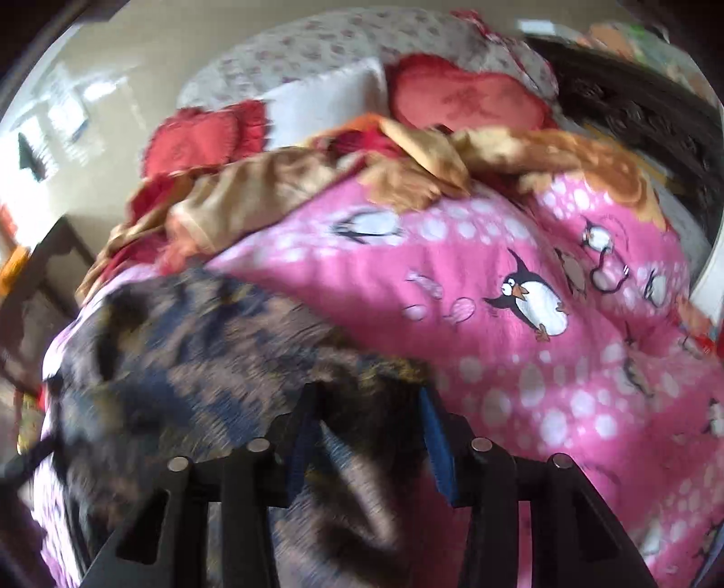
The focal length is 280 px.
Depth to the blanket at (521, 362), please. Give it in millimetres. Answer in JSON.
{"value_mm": 133}
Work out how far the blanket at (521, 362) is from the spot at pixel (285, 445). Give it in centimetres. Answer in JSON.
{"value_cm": 12}
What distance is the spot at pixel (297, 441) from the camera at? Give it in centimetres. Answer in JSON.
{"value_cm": 8}
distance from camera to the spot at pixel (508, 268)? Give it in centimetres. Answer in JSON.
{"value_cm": 15}
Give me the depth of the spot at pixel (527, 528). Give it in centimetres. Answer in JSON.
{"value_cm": 10}
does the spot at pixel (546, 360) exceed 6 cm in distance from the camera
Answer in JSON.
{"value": true}
